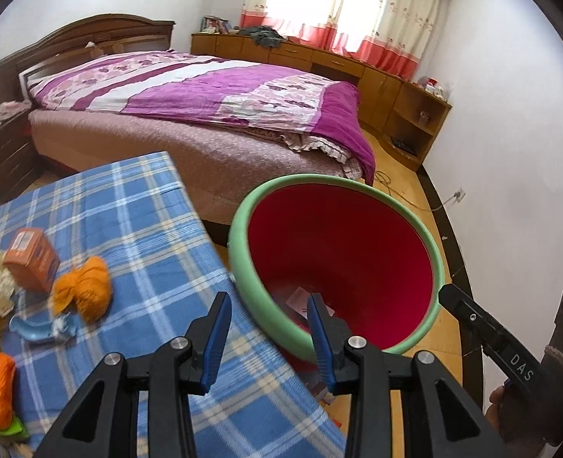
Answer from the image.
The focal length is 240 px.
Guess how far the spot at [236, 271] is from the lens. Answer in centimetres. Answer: 19.1 centimetres
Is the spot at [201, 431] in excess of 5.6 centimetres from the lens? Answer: yes
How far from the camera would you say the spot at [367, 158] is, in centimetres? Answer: 59.4 centimetres
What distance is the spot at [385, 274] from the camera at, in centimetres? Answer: 33.0 centimetres
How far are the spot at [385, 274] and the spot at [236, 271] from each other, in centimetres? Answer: 24.5 centimetres
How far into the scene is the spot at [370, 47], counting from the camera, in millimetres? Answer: 2170 millimetres
